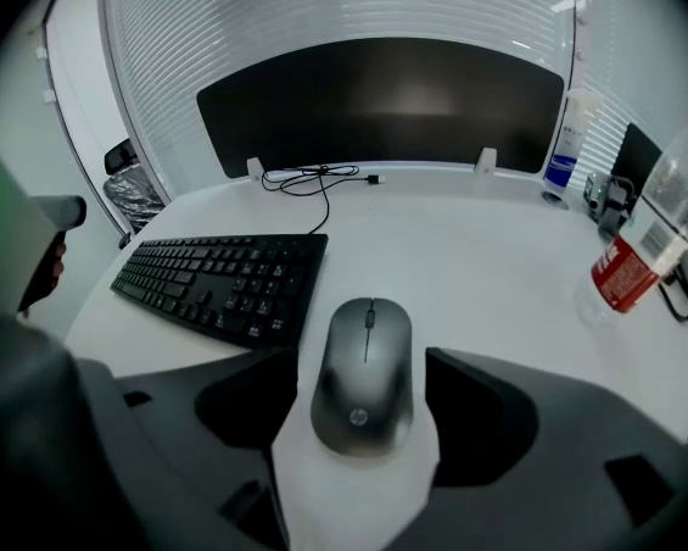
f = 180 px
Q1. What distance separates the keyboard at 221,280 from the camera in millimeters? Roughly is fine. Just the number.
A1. 178

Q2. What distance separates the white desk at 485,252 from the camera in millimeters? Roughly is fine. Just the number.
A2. 175

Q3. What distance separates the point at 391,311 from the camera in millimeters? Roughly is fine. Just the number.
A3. 133

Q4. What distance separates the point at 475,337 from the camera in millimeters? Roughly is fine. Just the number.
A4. 126

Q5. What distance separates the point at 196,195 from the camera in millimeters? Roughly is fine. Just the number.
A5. 455

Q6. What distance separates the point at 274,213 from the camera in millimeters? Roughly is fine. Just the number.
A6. 285

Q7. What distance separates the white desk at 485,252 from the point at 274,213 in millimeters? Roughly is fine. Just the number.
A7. 308

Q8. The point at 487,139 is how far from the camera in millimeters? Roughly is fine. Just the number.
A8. 250

